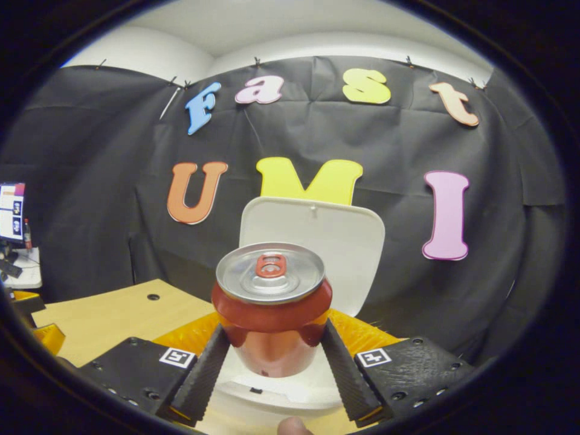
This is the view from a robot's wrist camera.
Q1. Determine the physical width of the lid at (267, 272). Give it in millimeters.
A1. 55

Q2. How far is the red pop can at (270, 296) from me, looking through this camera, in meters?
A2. 0.08

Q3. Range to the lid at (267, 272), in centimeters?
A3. 9

